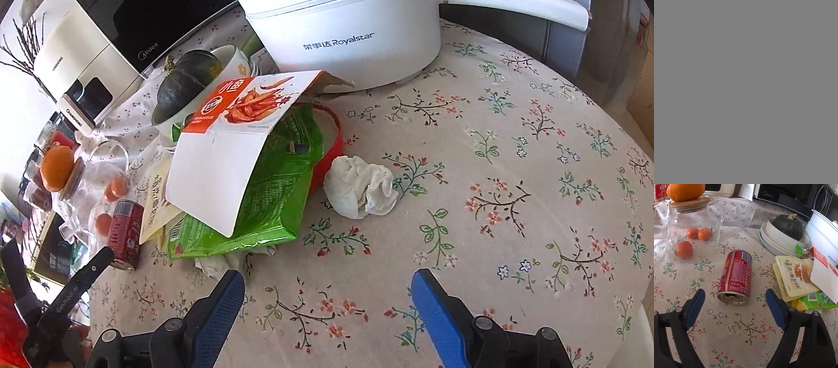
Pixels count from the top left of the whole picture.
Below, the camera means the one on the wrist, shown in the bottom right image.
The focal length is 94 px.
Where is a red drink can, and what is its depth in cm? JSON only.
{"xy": [736, 275], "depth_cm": 13.6}
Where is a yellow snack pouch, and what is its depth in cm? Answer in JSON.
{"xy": [794, 275], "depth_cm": 15.8}
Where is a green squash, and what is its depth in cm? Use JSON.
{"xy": [788, 226], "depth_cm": 20.1}
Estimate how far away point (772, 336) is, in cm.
11.8
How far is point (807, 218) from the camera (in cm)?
35.1
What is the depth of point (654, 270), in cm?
16.0
